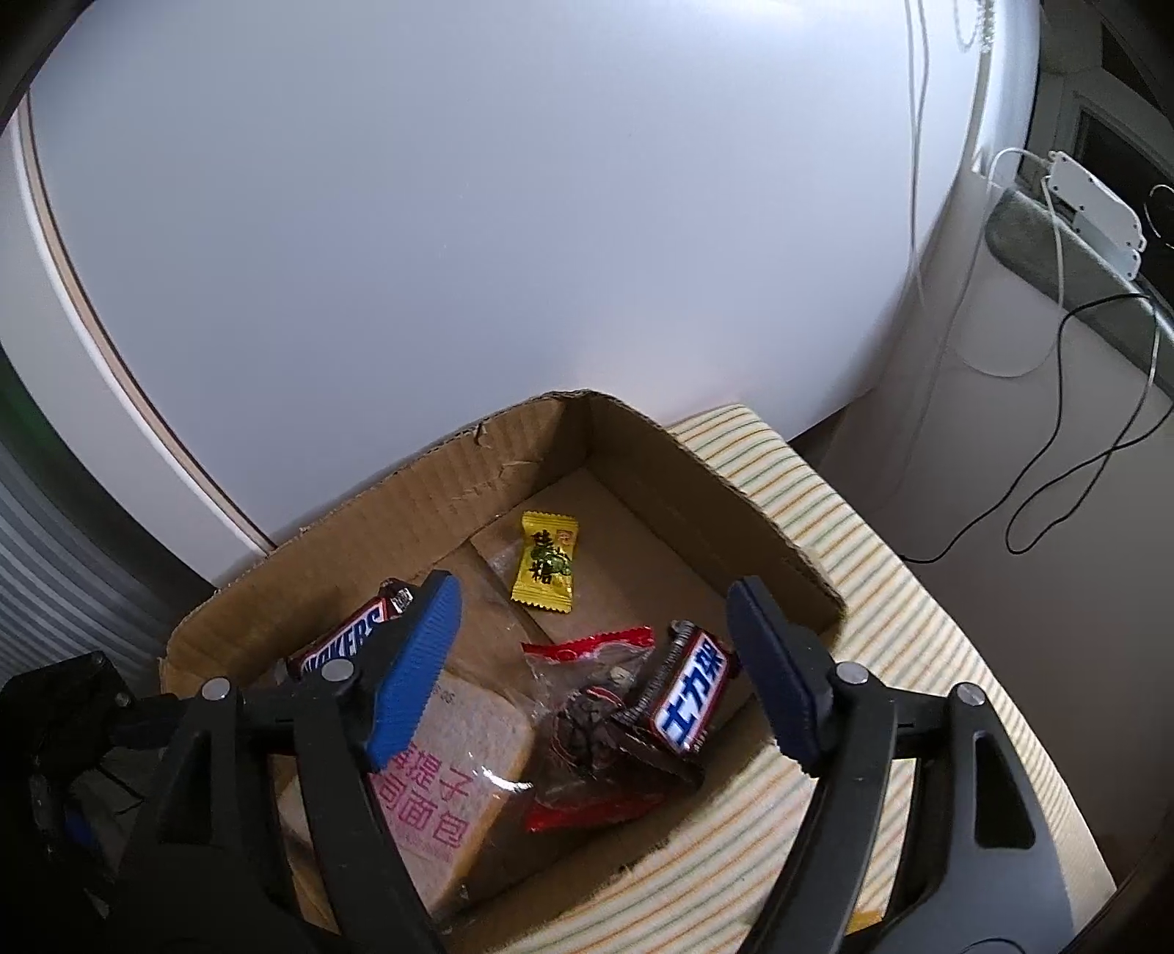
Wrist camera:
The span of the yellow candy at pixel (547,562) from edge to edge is 25 millimetres.
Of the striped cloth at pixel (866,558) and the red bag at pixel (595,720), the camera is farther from the striped cloth.
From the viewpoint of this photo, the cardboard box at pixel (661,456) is 203 millimetres away.
